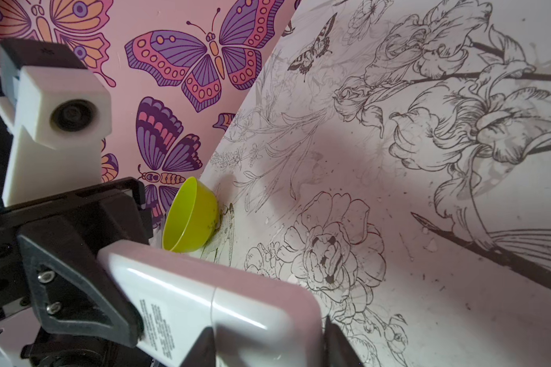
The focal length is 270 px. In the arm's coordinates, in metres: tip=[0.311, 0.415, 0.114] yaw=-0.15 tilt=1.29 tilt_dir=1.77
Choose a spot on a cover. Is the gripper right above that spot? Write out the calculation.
Cover: pixel (266, 299)
Where the gripper would land: (266, 341)
Offset right in the image ≈ 0.014 m
Offset up in the image ≈ 0.008 m
Image right, in the arm's axes = (cos(yaw), sin(yaw)) = (cos(-0.15), sin(-0.15)) = (0.989, -0.149)
Image up, in the arm's axes = (-sin(yaw), cos(yaw)) = (0.149, 0.989)
Move = offset right · image right + offset up · image up = 0.014 · (0.989, -0.149) + 0.008 · (0.149, 0.989) = (0.015, 0.006) m
Goal = tip + move = (0.311, 0.415) + (0.015, 0.006) = (0.326, 0.421) m
Length of the move = √(0.015² + 0.006²) = 0.016 m
Lined up (within 0.02 m)? 0.016 < 0.02, so yes
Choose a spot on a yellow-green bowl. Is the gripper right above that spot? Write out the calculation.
Yellow-green bowl: pixel (190, 221)
Where the gripper would land: (266, 341)
Offset right in the image ≈ -0.222 m
Offset up in the image ≈ 0.171 m
Image right, in the arm's axes = (cos(yaw), sin(yaw)) = (cos(-0.15), sin(-0.15)) = (0.989, -0.149)
Image up, in the arm's axes = (-sin(yaw), cos(yaw)) = (0.149, 0.989)
Move = offset right · image right + offset up · image up = -0.222 · (0.989, -0.149) + 0.171 · (0.149, 0.989) = (-0.194, 0.202) m
Goal = tip + move = (0.311, 0.415) + (-0.194, 0.202) = (0.117, 0.617) m
Length of the move = √((-0.194)² + 0.202²) = 0.280 m
Lined up (within 0.02 m)? 0.280 ≥ 0.02, so no
